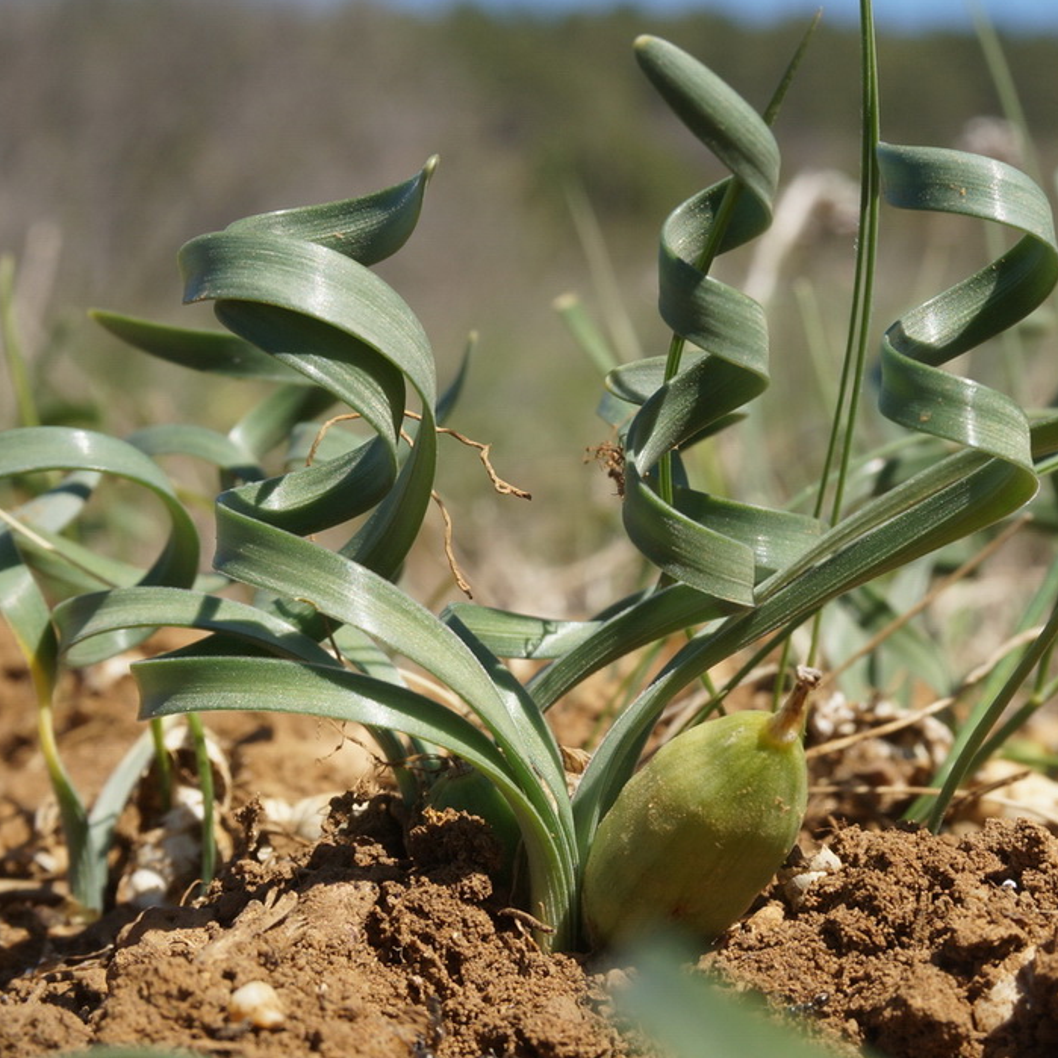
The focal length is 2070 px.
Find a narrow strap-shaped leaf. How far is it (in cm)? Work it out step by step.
Pixel: (707, 333)
Endpoints: (690, 583), (712, 74)
Size in the image = sqrt((712 - 690)**2 + (583 - 74)**2) = 509 px
Actual size ~ 3.9 cm
Distance = focal length * actual size / size in the image = 2070 * 3.9 / 509 = 15.9 cm
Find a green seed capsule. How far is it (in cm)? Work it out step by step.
Pixel: (701, 827)
Endpoints: (595, 943), (818, 678)
Size in the image = sqrt((818 - 595)**2 + (943 - 678)**2) = 346 px
Actual size ~ 2.6 cm
Distance = focal length * actual size / size in the image = 2070 * 2.6 / 346 = 15.6 cm
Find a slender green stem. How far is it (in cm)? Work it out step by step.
Pixel: (209, 805)
Endpoints: (199, 715), (209, 892)
Size in the image = sqrt((209 - 199)**2 + (892 - 715)**2) = 177 px
Actual size ~ 1.6 cm
Distance = focal length * actual size / size in the image = 2070 * 1.6 / 177 = 18.7 cm
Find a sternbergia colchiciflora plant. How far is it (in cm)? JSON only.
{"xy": [677, 525], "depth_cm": 15.7}
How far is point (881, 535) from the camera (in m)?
0.164
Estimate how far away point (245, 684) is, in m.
0.156
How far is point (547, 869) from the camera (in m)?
0.161
